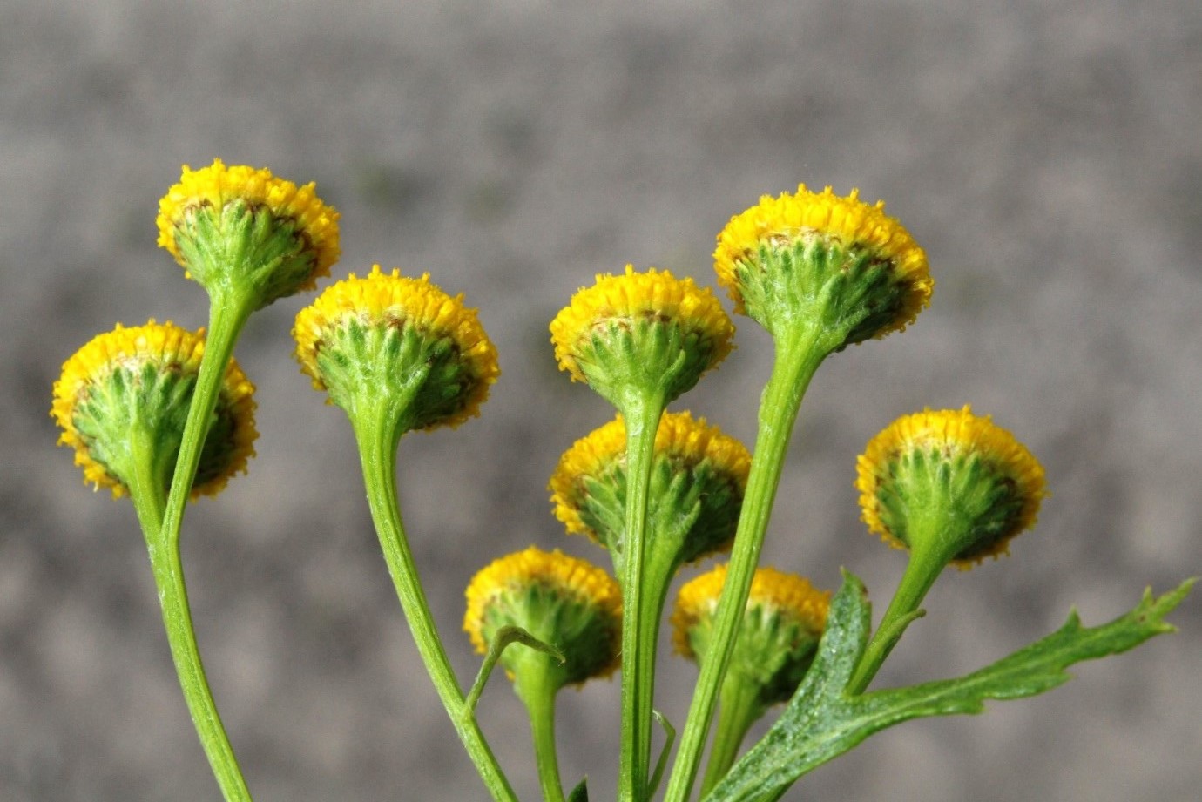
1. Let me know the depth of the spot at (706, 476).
about 0.100 m
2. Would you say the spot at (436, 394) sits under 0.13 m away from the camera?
yes
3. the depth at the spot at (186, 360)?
about 0.100 m
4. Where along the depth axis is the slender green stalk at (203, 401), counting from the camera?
about 0.094 m
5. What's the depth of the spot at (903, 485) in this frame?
about 0.101 m
